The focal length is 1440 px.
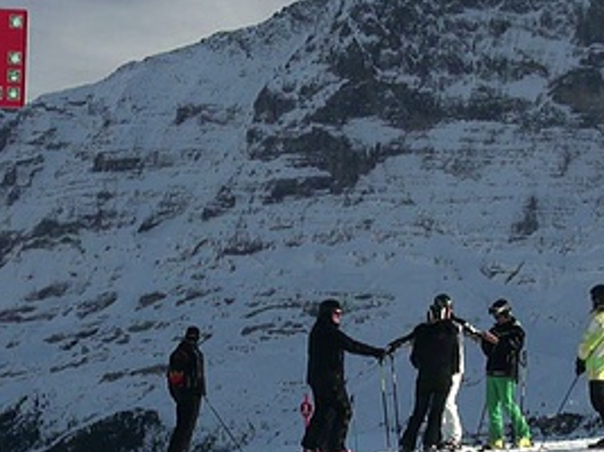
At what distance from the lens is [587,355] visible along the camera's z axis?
20.6 metres

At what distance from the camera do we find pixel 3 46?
1981cm

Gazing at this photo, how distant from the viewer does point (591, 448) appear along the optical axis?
21353mm

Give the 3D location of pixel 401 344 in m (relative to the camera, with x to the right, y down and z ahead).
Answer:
(1.47, 1.75, 21.31)

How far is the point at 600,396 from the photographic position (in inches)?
821

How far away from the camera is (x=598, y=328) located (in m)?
20.5

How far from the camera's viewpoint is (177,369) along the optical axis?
75.9 feet

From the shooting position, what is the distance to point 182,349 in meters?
23.3

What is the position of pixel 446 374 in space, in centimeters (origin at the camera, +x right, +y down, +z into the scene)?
(198, 202, 1977)

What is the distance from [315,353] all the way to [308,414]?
4.21 metres

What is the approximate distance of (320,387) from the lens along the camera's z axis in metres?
21.0

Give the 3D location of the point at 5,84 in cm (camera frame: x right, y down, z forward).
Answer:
(-406, -194, 1980)

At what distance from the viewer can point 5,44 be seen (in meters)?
19.8
